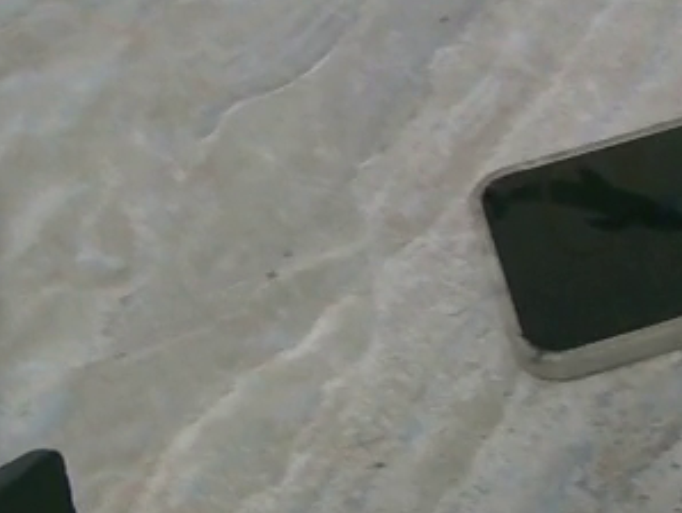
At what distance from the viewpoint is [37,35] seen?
0.426m

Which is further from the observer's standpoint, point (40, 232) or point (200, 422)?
point (40, 232)

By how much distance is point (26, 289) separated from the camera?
0.310 m

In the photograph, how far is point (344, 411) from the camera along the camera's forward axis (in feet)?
0.802

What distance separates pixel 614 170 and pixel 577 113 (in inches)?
1.70

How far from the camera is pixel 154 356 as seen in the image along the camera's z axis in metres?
0.275

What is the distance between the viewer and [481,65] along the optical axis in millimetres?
330

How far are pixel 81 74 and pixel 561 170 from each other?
22.2 cm

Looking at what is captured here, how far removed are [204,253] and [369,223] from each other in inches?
2.12

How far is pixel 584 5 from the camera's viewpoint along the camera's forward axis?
0.339m

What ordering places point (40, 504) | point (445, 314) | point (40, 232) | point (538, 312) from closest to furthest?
point (40, 504) → point (538, 312) → point (445, 314) → point (40, 232)

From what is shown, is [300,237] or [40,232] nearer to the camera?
[300,237]

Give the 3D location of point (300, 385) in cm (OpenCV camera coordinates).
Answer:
(-1.0, 3.5, 25.4)

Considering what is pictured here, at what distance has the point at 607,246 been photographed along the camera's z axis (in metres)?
0.242

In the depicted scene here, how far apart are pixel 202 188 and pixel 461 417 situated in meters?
0.135

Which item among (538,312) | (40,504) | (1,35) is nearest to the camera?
(40,504)

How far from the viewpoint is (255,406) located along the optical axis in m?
0.253

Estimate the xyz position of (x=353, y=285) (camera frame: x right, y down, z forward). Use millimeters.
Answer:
(4, 8, 273)

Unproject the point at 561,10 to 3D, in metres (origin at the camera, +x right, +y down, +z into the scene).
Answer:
(0.087, -0.097, 0.340)

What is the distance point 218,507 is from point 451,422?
2.40 inches

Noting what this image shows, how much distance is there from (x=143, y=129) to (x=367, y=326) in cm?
14.3

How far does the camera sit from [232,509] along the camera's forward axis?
0.769ft

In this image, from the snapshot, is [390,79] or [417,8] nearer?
[390,79]
